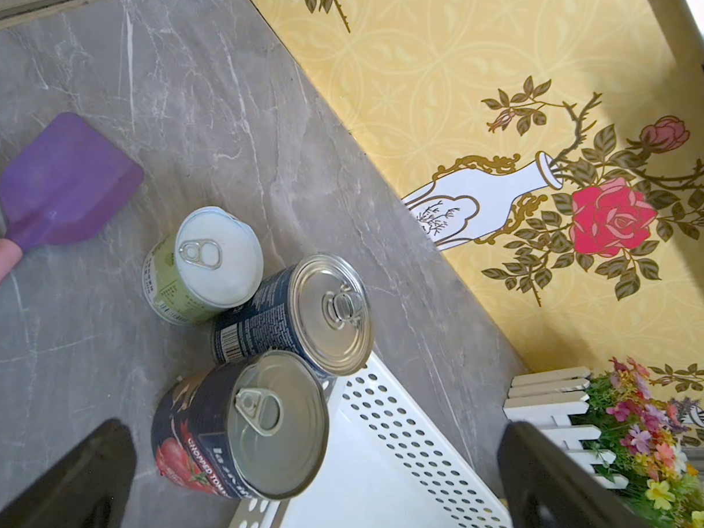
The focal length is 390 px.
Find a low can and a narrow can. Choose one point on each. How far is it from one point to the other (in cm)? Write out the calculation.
Low can: pixel (205, 266), depth ≈ 28.5 cm
Narrow can: pixel (243, 419), depth ≈ 21.3 cm
Offset in the image plane ≈ 8.3 cm
Depth offset = 28.5 − 21.3 = 7.2 cm
Total distance = √(offset in the image plane² + depth offset²) = √(8.3² + 7.2²) = 11.0 cm
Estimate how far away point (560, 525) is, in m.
0.073
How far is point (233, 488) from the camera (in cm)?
21.7
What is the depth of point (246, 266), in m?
0.310
